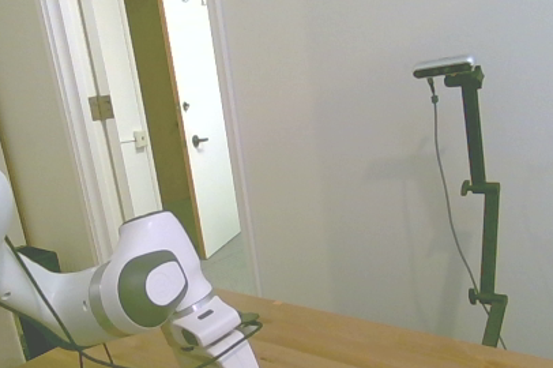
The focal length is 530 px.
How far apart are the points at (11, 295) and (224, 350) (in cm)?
25.4
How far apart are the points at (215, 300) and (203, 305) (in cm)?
2.3
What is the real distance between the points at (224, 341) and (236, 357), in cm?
2.6
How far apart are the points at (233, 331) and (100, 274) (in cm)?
18.2
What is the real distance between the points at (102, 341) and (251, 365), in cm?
18.6
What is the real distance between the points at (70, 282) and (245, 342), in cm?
23.0
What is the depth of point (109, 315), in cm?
61.1
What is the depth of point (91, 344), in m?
0.663
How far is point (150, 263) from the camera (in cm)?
62.7
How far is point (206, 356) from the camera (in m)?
0.720
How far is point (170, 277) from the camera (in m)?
0.646
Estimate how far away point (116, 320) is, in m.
0.612
